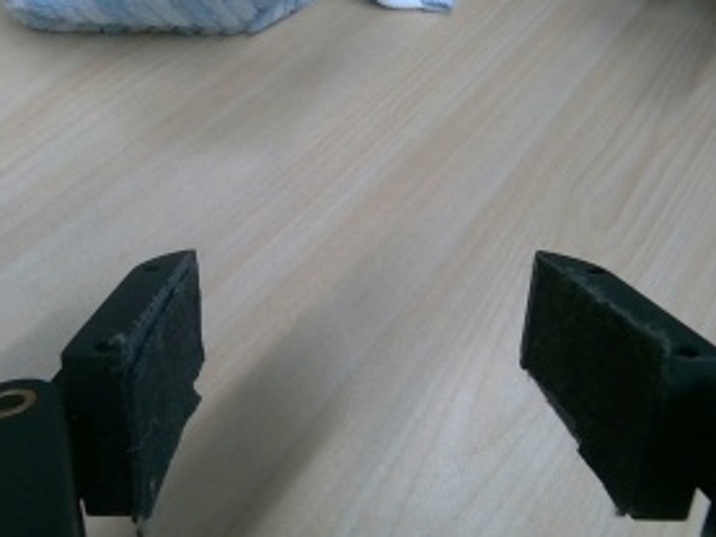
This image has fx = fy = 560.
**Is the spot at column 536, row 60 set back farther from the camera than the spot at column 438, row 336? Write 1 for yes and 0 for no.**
1

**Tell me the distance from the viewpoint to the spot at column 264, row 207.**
Depth: 16.2 cm.

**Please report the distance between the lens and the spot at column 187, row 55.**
I'd estimate 17.5 cm.

